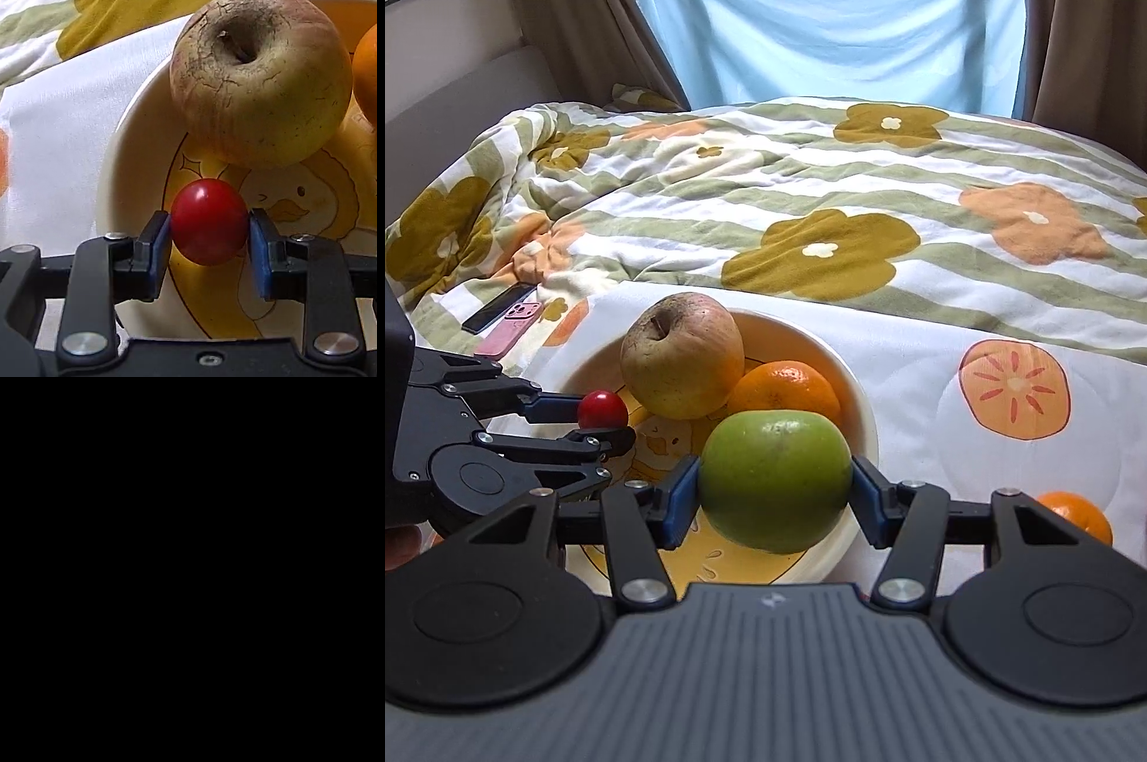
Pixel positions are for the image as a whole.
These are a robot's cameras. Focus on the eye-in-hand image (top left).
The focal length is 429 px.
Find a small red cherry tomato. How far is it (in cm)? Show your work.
Location: (209, 221)
Opposite edges: (209, 178), (209, 266)
Apparent size = 266 − 178 = 88 px
True size ≈ 3.0 cm
Distance = focal length × true size ÷ apparent size = 429 × 3.0 ÷ 88 = 14.6 cm
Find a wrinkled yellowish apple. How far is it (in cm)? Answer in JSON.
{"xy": [258, 74], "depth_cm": 14.3}
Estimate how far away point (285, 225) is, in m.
0.171
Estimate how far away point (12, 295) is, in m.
0.075
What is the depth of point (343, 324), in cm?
6.7
